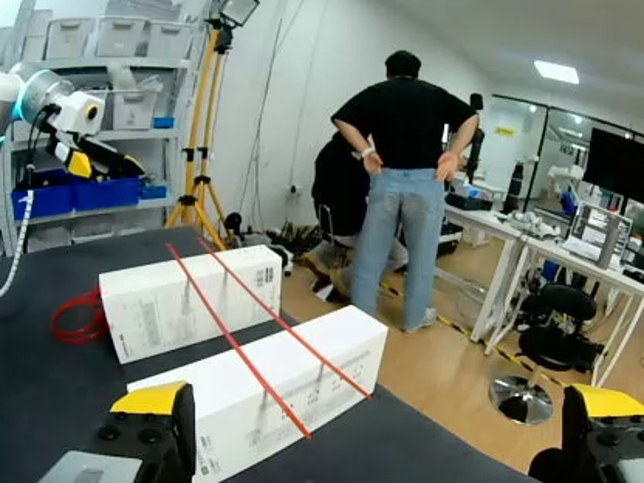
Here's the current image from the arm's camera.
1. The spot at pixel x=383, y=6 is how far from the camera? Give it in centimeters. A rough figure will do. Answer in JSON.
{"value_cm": 289}
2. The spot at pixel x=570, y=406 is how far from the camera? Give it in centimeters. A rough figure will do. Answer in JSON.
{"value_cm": 7}
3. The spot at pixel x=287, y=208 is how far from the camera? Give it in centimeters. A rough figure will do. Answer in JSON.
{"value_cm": 312}
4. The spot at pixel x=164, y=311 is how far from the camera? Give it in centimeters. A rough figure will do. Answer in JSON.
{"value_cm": 40}
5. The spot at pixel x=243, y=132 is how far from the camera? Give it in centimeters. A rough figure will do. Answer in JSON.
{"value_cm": 253}
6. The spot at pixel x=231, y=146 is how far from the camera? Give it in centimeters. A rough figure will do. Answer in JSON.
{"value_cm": 250}
